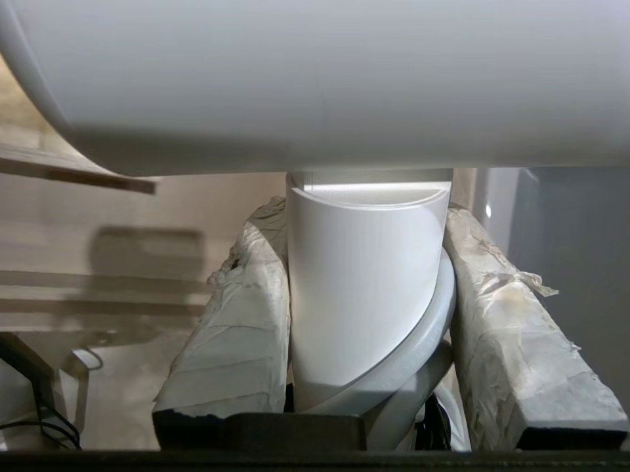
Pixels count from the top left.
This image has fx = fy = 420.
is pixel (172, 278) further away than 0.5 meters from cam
yes

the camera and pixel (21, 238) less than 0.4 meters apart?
no

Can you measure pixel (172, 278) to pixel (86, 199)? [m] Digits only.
0.18

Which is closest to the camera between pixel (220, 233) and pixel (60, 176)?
pixel (60, 176)

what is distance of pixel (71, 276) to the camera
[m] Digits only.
0.67

